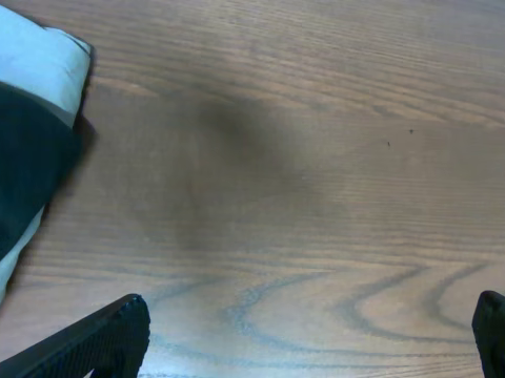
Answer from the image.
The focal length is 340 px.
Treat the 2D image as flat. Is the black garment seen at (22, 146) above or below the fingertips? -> above
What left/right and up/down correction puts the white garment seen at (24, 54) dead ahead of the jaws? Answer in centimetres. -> left 22.9 / up 5.0
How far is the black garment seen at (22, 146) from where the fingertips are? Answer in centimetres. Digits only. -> 25.4
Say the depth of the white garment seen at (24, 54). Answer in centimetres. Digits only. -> 27.7
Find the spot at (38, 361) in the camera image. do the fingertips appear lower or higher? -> higher
